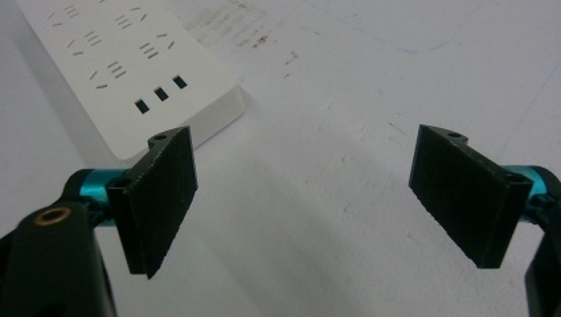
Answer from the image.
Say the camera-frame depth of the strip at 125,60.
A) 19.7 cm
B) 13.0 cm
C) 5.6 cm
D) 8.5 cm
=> A
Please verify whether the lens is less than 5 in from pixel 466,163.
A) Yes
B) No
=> A
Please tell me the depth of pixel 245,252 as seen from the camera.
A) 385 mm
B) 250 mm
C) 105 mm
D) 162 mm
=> D
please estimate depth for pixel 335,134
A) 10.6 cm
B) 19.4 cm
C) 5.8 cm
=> B
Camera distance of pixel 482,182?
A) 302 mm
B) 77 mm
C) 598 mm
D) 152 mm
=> B
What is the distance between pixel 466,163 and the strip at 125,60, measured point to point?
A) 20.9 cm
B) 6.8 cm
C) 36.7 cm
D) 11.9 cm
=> A
